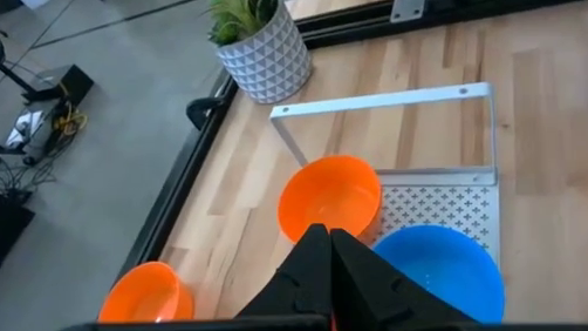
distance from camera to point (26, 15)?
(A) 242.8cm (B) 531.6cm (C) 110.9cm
(B)
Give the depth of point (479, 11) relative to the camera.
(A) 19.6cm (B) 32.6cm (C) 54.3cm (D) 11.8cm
(C)
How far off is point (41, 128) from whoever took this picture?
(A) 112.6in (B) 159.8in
(A)
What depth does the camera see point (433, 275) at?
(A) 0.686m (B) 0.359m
(B)
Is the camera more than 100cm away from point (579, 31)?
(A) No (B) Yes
(A)
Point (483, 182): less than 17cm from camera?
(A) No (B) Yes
(A)
